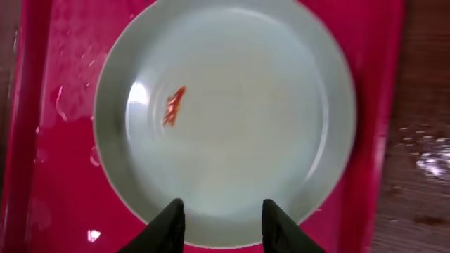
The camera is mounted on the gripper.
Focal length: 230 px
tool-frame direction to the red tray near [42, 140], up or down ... down
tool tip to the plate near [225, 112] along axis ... 3.4 inches
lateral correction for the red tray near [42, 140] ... 6.8 inches left
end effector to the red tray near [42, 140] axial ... 4.6 inches
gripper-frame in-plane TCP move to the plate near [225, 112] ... 0.1 inches right and 0.4 inches up
